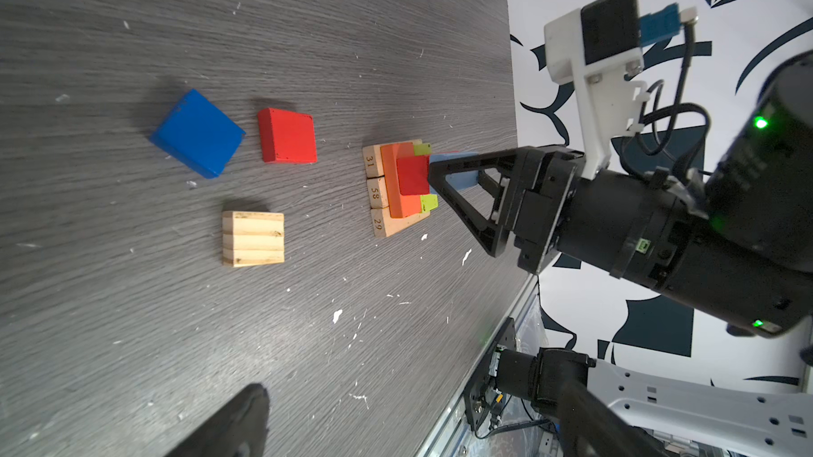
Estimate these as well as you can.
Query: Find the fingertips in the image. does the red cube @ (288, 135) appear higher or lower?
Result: higher
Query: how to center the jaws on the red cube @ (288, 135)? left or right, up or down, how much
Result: left 73 millimeters, up 53 millimeters
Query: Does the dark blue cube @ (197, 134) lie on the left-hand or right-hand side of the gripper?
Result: left
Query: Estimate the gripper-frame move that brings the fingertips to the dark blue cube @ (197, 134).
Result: left 103 millimeters, up 61 millimeters, forward 93 millimeters
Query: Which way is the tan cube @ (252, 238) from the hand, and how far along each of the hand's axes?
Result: left 88 millimeters, up 6 millimeters, forward 91 millimeters
